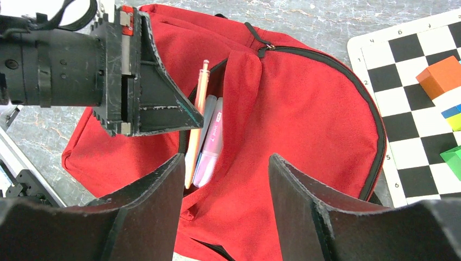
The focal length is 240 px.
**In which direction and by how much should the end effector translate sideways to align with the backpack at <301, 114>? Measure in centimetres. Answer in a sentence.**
For the fingers to line up with the backpack, the hand should shift 9.4 cm to the right.

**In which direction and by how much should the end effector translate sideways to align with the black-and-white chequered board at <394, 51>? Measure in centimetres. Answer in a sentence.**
For the fingers to line up with the black-and-white chequered board, the hand should shift 24.3 cm to the right.

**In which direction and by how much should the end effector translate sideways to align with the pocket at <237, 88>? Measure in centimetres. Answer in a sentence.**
For the fingers to line up with the pocket at <237, 88>, the hand should shift 1.2 cm to the right.

